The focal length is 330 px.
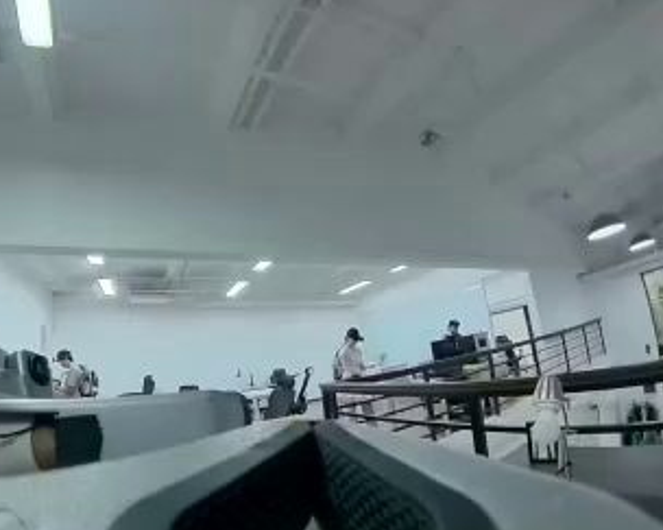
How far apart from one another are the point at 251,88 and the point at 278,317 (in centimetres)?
428.5

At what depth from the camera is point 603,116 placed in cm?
323.1

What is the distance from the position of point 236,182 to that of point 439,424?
7.878ft

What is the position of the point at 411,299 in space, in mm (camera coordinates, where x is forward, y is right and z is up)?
(5778, 1419, -625)

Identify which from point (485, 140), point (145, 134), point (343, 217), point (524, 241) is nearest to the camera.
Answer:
point (145, 134)

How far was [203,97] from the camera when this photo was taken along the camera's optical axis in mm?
2495

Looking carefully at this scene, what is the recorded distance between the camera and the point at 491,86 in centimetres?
294.7

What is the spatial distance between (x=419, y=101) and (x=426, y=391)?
277.4cm

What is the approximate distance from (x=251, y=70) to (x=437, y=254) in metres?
2.729

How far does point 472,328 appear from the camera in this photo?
5244 mm

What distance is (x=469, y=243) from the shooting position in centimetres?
404.7

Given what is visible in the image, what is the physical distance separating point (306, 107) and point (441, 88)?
1.368 meters

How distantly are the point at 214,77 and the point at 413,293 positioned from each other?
183.43 inches

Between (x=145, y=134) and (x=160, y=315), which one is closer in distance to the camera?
(x=145, y=134)

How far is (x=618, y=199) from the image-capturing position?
16.436 ft

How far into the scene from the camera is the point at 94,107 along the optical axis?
2304 millimetres

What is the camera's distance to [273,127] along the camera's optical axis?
9.935ft

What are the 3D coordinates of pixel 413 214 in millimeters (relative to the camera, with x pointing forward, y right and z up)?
(3652, 929, 566)

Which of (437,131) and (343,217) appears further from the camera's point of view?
(343,217)

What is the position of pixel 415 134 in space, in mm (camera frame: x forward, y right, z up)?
(3573, 972, 1500)

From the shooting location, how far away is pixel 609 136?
3542 mm

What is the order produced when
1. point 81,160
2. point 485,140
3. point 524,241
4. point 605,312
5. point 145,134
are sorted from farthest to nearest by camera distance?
point 605,312, point 524,241, point 485,140, point 145,134, point 81,160

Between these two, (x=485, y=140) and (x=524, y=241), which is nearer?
(x=485, y=140)
